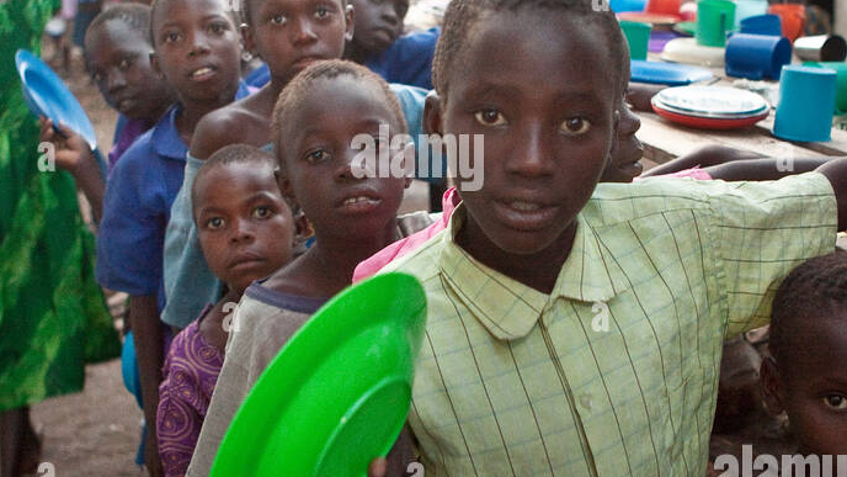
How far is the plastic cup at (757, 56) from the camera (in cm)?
318.4
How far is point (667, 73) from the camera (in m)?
3.050
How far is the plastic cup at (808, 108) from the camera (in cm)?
242.0
